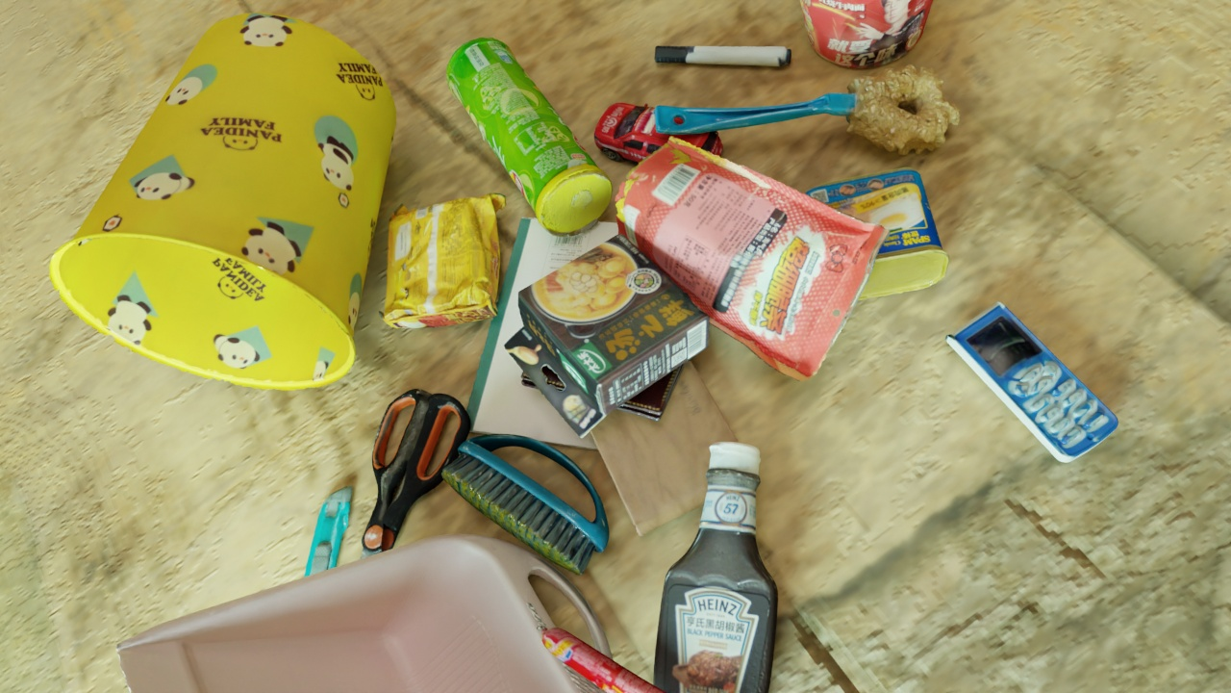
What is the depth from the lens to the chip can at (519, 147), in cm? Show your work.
Edges: (457, 48), (590, 225)
Physical size across the view ≈ 20.2 cm
Apparent size = √((590 − 457)² + (225 − 48)²) = 221 px
Focal length ≈ 880 px
Distance from the camera = focal length × physical size ÷ apparent size = 880 × 20.2 ÷ 221 = 80.4 cm
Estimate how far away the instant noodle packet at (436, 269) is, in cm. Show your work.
Edges: (446, 201), (445, 326)
Physical size across the view ≈ 11.2 cm
Apparent size = √((446 − 445)² + (326 − 201)²) = 125 px
Distance from the camera = focal length × physical size ÷ apparent size = 880 × 11.2 ÷ 125 = 78.8 cm
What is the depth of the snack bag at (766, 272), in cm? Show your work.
Edges: (615, 196), (856, 301)
Physical size across the view ≈ 20.5 cm
Apparent size = √((856 − 615)² + (301 − 196)²) = 263 px
Distance from the camera = focal length × physical size ÷ apparent size = 880 × 20.5 ÷ 263 = 68.6 cm
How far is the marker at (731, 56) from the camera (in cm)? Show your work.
Edges: (655, 56), (791, 56)
Physical size across the view ≈ 12.8 cm
Apparent size = 791 − 655 = 136 px
Distance from the camera = focal length × physical size ÷ apparent size = 880 × 12.8 ÷ 136 = 82.8 cm
